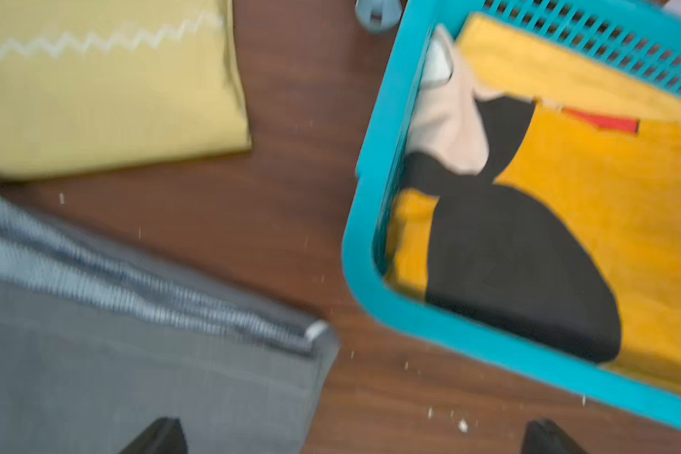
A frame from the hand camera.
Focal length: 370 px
If the jaws kept going straight ahead, would they pass within 0.04 m of the basket seen at [512, 343]?

no

my fingertips and the pillowcase seen at [655, 232]: how far apart (m)?

around 0.29 m

how far forward must the claw go to be level with the basket seen at [512, 343]
Measure in m.

around 0.06 m

